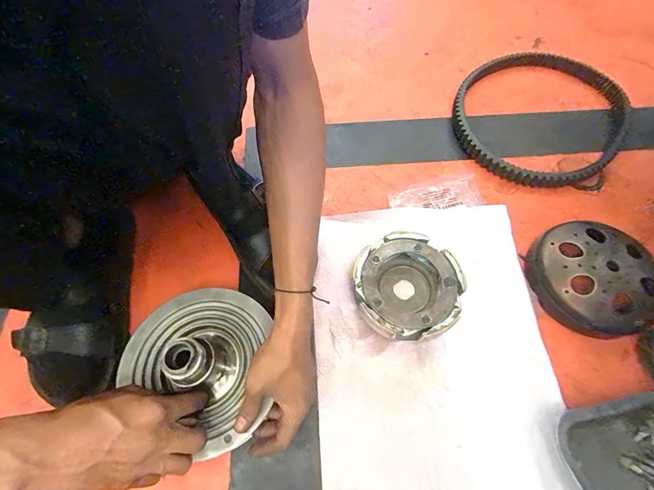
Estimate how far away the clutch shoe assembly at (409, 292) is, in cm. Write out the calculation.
Opposite edges: (352, 285), (466, 285)
Physical span ≈ 15.0 cm
Span in the image = 466 - 352 = 114 px
Focal length ≈ 320 px
Distance from the camera = focal length * physical span / span in the image = 320 * 15.0 / 114 = 42.1 cm
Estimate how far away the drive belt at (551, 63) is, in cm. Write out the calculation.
Opposite edges: (451, 118), (629, 116)
Physical span ≈ 32.4 cm
Span in the image = sqrt((629 - 451)^2 + (118 - 116)^2) = 178 px
Distance from the camera = focal length * physical span / span in the image = 320 * 32.4 / 178 = 58.2 cm
